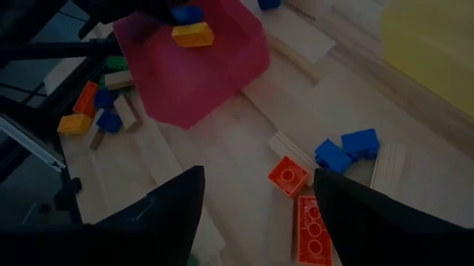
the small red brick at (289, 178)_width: 35 mm
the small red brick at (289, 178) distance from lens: 249 mm
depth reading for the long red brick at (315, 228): 238 mm
